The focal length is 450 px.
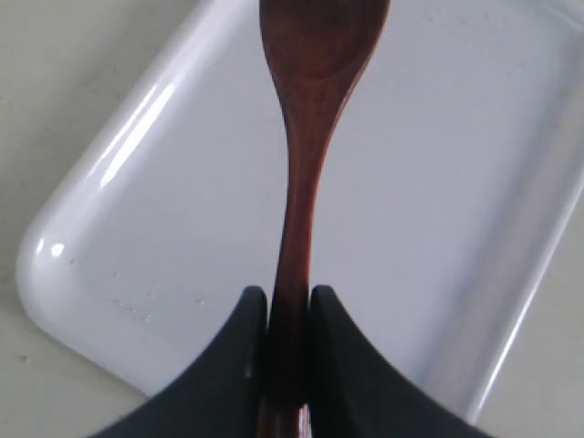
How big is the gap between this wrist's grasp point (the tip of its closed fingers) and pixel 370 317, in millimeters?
94

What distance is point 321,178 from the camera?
0.694 ft

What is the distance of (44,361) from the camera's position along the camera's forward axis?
0.604ft

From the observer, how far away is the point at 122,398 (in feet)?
0.611

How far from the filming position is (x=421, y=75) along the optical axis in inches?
8.96

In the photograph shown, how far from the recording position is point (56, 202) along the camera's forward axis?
0.618 ft

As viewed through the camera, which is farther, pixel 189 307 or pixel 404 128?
pixel 404 128

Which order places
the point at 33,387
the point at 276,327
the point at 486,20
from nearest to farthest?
the point at 276,327 → the point at 33,387 → the point at 486,20

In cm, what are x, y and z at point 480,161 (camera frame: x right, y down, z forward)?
(9.4, -2.0, 22.4)

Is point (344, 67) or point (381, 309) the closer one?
point (344, 67)

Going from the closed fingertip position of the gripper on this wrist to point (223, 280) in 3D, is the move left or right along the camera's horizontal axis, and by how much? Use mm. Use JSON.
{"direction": "left", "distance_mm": 29}

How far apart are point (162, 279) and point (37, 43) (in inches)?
4.75

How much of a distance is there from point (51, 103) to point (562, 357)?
0.860 ft

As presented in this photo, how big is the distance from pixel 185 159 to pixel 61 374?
0.102 meters

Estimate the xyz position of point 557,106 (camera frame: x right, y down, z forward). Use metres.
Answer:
(0.139, -0.049, 0.235)

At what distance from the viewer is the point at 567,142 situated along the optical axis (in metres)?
0.228

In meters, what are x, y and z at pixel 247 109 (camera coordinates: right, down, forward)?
(-0.020, -0.044, 0.212)

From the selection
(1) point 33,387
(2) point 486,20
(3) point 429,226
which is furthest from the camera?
(2) point 486,20

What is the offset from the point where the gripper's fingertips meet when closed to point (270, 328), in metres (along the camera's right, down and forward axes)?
(-0.004, -0.004, -0.021)

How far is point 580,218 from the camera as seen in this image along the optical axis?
0.228 m

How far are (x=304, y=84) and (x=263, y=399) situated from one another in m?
0.073

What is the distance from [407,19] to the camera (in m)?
0.232

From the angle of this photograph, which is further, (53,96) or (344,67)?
(53,96)

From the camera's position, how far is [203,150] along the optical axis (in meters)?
0.206

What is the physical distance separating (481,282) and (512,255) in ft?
0.066

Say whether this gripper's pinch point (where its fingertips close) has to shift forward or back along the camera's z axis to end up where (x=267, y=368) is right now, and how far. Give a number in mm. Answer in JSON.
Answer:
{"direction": "back", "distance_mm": 24}

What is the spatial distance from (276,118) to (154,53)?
2.51 inches
